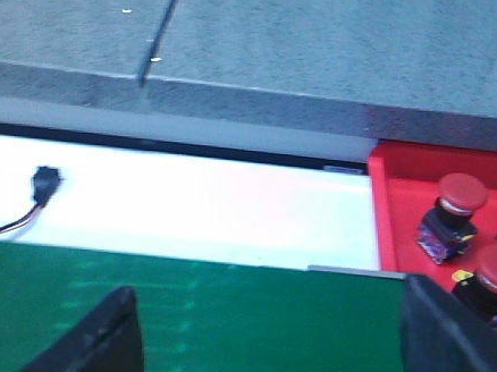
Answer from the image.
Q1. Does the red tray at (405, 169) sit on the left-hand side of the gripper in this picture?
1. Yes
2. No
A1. 2

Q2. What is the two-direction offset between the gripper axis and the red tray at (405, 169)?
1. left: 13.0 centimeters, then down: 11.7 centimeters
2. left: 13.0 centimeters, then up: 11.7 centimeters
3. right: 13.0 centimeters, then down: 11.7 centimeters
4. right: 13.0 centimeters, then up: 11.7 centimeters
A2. 3

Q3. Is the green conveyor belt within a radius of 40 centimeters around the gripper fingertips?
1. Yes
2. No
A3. 1

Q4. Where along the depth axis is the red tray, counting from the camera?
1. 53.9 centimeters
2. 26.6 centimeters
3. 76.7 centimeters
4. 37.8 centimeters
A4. 1

